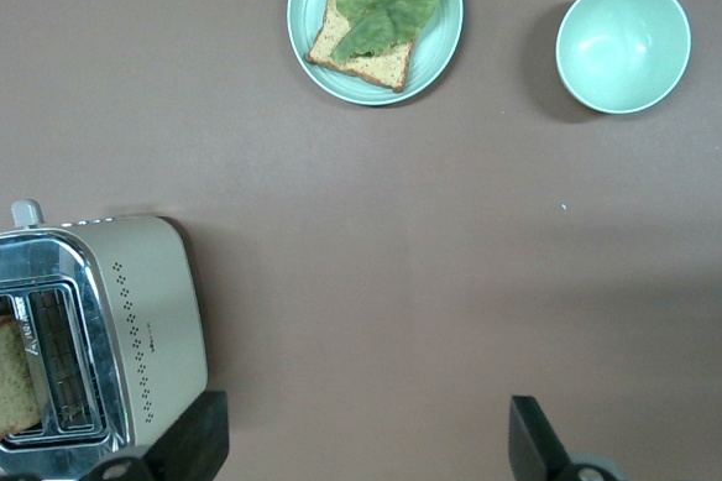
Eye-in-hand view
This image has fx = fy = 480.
Input: If you want to line up with the toaster seen at [97, 291], is it a left or a right move?
Output: Left
Input: If the hand keeps moving straight where it points, how far until the fingertips are level with the toaster seen at [97, 291]? In mm, please.
Output: 276 mm
